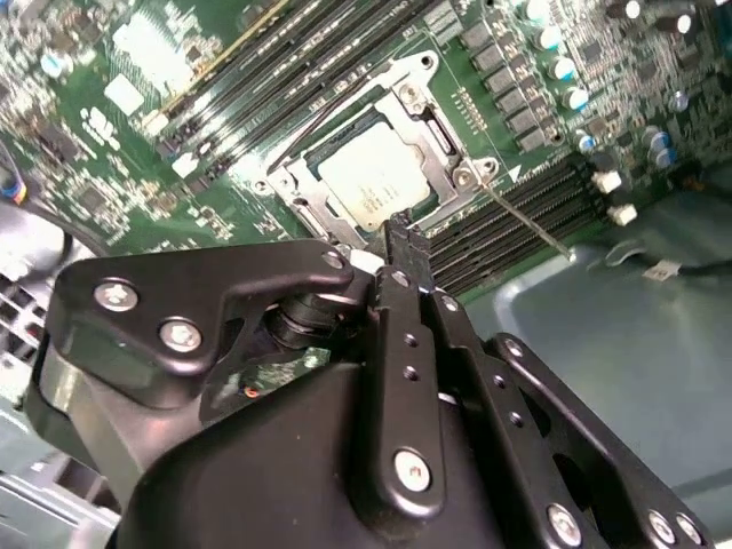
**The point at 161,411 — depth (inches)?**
2.7 in from the camera.

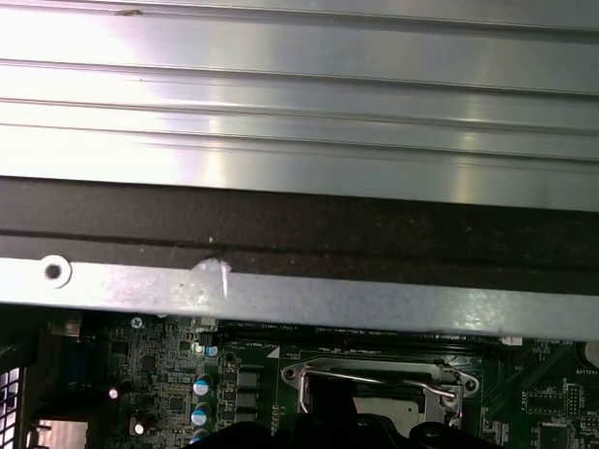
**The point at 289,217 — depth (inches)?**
2.1 in from the camera.

